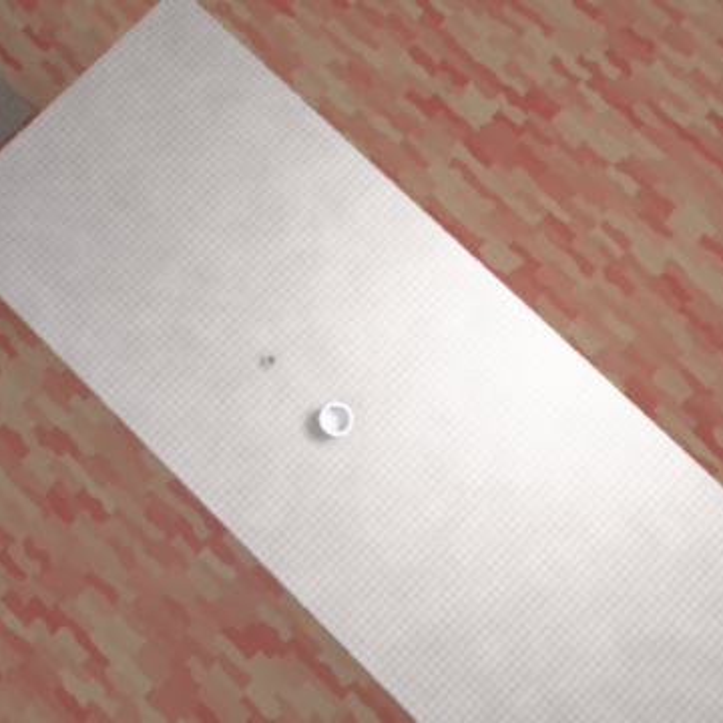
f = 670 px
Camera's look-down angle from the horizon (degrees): 83
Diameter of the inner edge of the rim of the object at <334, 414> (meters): 0.044
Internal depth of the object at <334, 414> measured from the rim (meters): 0.025
